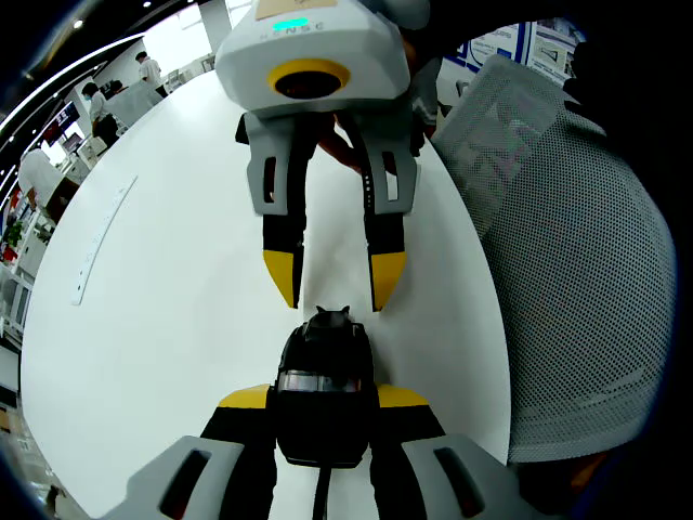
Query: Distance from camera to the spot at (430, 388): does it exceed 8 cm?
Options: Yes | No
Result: Yes
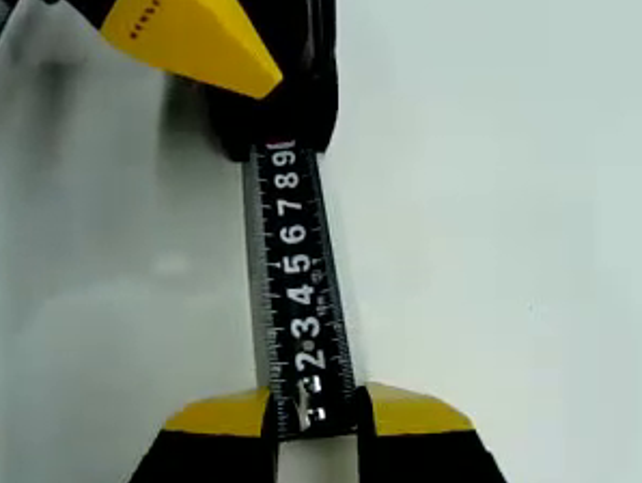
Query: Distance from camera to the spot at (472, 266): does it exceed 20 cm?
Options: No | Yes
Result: No
